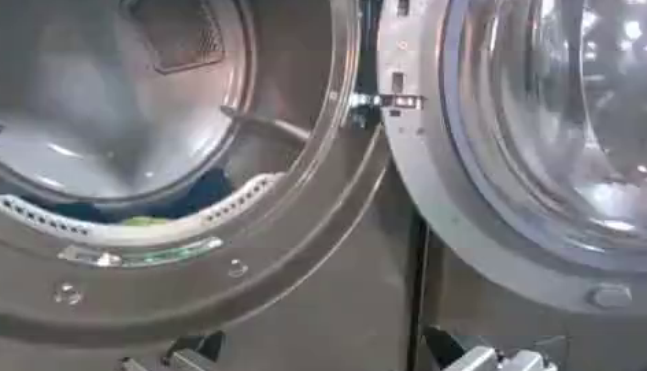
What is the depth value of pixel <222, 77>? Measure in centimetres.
Approximately 28.7 cm

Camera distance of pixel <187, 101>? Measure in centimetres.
Approximately 28.3 cm

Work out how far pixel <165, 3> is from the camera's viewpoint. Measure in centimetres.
Approximately 27.0 cm

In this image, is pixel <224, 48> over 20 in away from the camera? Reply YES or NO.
NO

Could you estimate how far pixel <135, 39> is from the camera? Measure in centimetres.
Approximately 26.9 cm

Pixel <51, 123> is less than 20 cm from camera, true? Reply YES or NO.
NO

